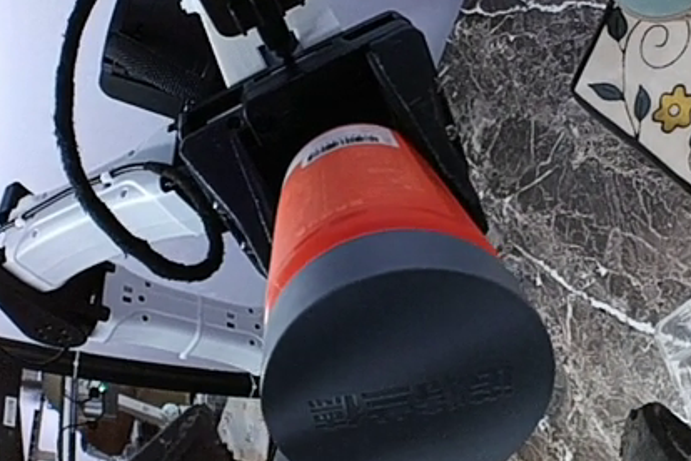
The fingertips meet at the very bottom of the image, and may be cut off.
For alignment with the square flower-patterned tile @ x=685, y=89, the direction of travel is right.
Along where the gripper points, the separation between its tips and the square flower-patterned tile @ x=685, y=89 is 28.6 centimetres.
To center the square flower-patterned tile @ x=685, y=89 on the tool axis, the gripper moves 17.9 centimetres to the right and 3.3 centimetres down.
